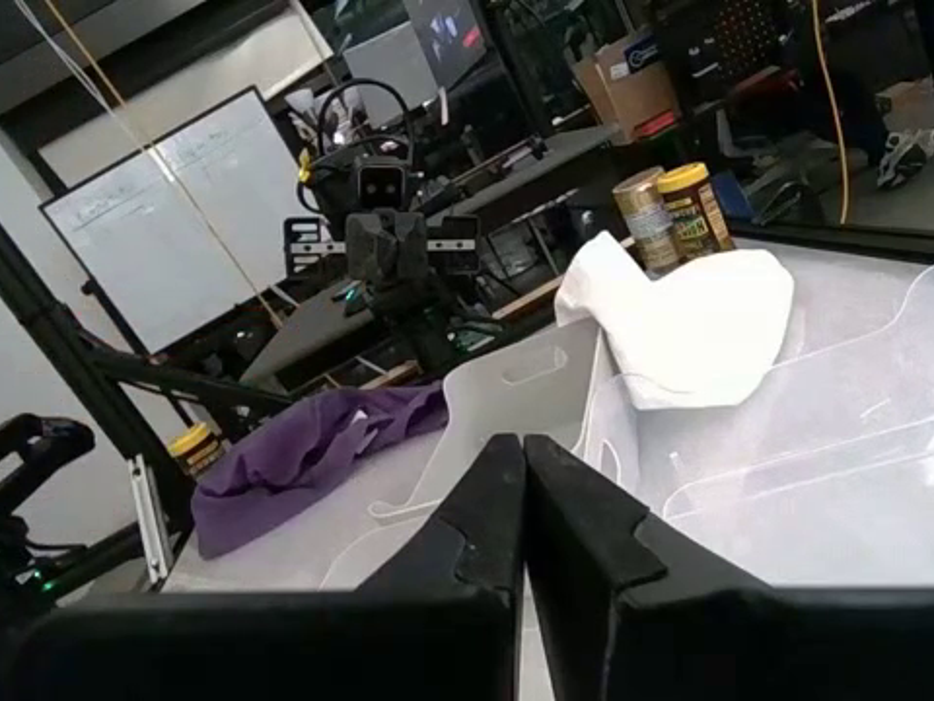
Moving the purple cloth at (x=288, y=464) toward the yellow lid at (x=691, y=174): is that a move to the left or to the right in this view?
Right
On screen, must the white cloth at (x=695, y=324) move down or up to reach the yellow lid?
Up
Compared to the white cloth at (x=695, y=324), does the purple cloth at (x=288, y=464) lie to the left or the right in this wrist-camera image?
Left
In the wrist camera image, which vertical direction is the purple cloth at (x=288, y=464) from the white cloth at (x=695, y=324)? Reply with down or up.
Down
